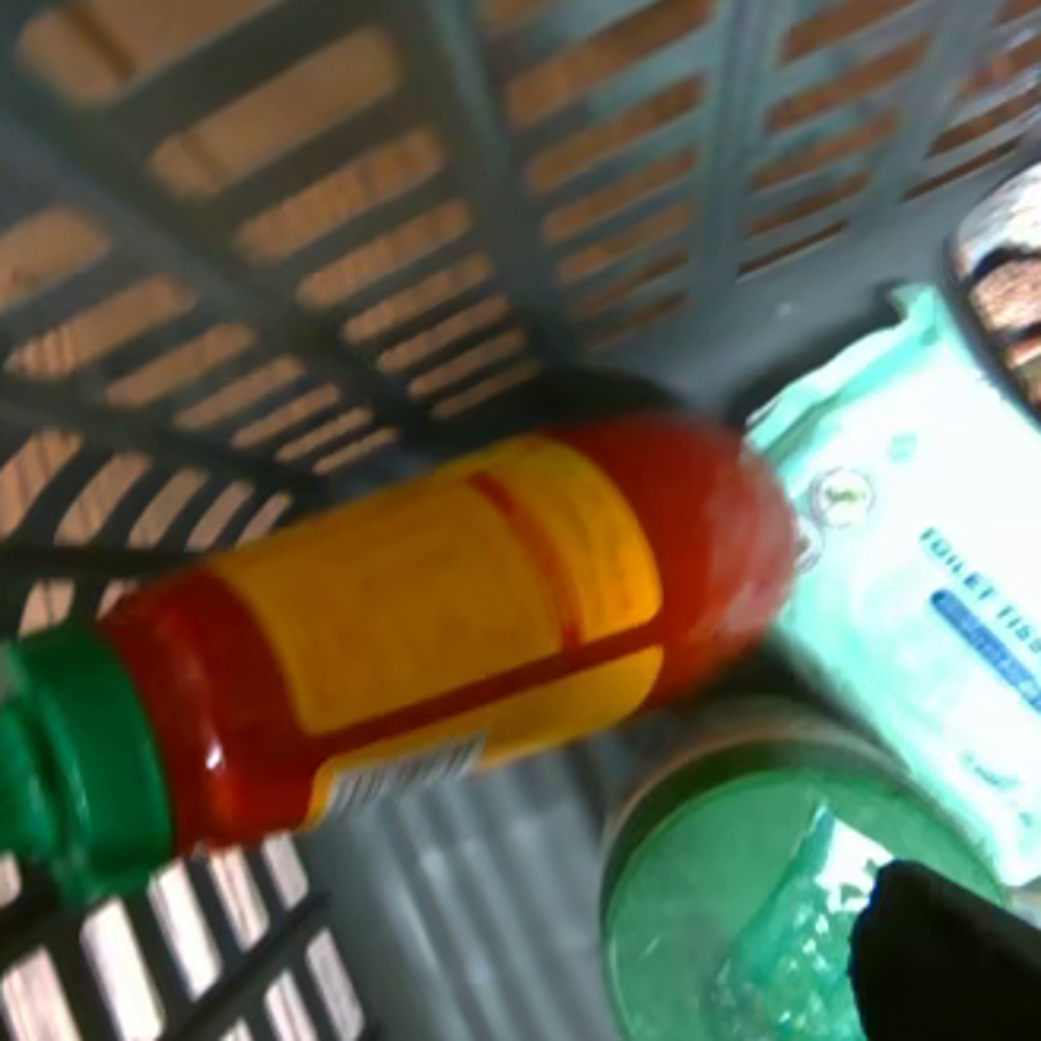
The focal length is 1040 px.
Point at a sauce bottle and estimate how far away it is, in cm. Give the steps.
Position in the image: (442, 629)
Edge pixels: (246, 548), (347, 812)
Span in the image = √((347 - 246)² + (812 - 548)²) = 283 px
Real span ≈ 4.3 cm
Distance from the camera = focal length · real span / span in the image = 1040 · 4.3 / 283 = 15.8 cm
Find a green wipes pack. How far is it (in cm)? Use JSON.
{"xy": [1029, 639], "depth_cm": 21.1}
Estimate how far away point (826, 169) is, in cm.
18.4
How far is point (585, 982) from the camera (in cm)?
25.9
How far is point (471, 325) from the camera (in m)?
0.192
